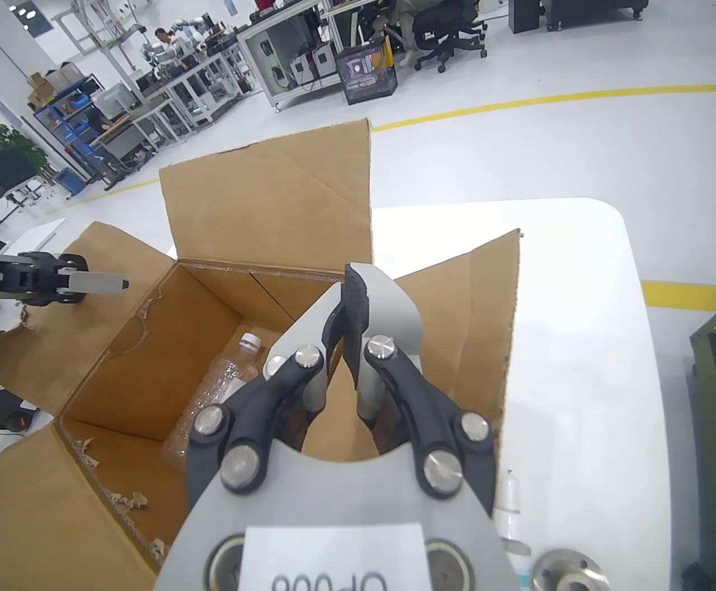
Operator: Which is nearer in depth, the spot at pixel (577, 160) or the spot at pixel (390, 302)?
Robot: the spot at pixel (390, 302)
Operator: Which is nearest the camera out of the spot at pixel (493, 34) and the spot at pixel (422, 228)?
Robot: the spot at pixel (422, 228)
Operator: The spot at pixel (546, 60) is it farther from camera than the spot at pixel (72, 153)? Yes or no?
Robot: no
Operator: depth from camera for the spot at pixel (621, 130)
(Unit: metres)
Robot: 1.22 m
